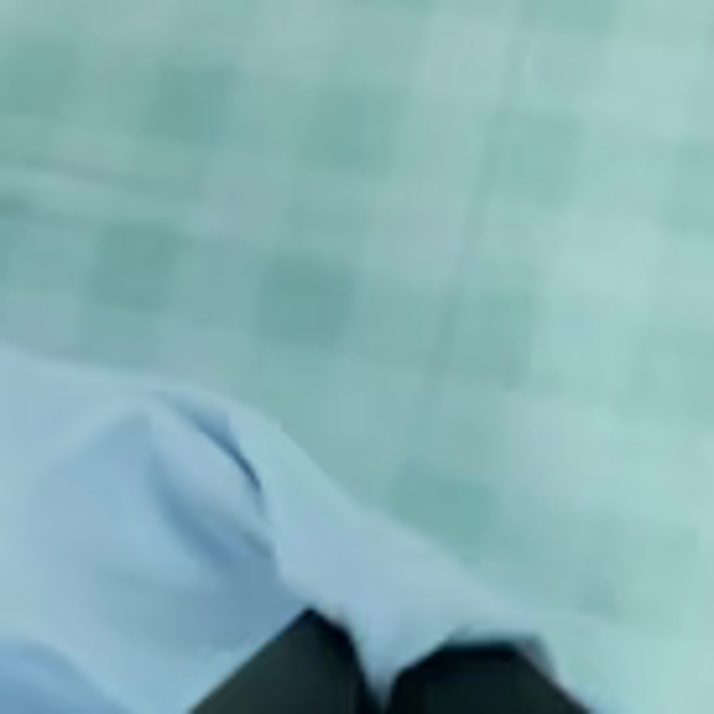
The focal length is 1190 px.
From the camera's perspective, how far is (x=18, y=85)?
0.565m

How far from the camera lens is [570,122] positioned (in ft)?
1.669

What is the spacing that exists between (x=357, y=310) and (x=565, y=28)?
152mm

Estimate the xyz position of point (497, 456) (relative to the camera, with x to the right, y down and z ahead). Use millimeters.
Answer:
(57, 40, 479)

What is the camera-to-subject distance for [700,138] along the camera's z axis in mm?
495

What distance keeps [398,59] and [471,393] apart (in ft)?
0.513

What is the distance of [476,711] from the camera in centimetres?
13.7

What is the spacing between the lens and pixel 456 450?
484 mm

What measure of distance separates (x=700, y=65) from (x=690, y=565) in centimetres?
20.8

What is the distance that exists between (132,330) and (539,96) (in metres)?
0.204

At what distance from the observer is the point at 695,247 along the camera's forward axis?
19.08 inches

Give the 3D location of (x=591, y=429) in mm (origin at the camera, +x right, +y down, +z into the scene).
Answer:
(93, 29, 474)

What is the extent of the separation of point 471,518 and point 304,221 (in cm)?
15.0

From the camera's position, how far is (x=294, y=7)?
1.794 ft

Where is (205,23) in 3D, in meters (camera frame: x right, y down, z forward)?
(-0.070, -0.154, 0.554)

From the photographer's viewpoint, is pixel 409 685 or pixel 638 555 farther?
pixel 638 555

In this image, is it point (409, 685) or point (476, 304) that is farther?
point (476, 304)

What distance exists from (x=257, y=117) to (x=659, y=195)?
0.181 m

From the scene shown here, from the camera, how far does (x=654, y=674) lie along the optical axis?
1.461ft

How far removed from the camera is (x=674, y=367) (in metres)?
0.474
